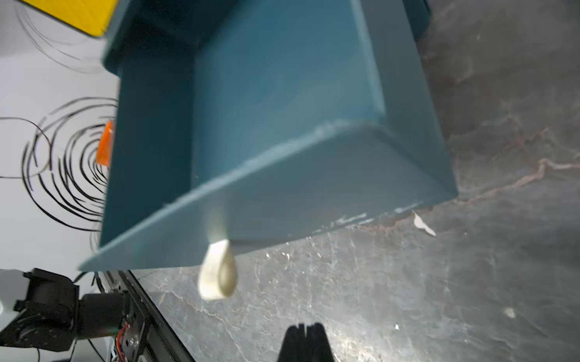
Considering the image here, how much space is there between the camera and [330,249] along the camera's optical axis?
20.1cm

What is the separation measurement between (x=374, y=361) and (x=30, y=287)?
45.4 centimetres

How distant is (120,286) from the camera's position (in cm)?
50.1

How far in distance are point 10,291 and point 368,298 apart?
0.44m

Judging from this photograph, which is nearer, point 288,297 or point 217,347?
point 288,297

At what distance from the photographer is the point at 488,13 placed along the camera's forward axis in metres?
0.16

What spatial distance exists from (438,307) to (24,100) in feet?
2.71

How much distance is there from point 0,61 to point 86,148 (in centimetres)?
20.4

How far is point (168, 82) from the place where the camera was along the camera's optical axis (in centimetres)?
21.8

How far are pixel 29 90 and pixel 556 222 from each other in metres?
0.86

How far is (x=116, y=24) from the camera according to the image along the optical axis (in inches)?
7.17

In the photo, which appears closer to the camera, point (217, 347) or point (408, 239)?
point (408, 239)

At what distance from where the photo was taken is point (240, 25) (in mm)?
198

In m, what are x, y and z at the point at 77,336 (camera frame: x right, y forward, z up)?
(-0.311, 0.399, -0.215)

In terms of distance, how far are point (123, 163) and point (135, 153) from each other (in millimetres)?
11

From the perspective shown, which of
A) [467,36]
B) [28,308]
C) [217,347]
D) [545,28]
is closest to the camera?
[545,28]

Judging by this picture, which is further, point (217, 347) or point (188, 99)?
point (217, 347)

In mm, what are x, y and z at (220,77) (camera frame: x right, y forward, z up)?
(-53, 209, 74)

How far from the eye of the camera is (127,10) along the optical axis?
17.3 cm

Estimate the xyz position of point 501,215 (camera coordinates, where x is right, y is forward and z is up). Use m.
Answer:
(0.110, 0.129, -0.017)

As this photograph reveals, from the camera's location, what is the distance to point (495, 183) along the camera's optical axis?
0.14 m

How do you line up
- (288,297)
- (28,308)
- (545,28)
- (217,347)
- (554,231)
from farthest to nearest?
(28,308) → (217,347) → (288,297) → (545,28) → (554,231)

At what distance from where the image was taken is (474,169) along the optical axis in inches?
5.64
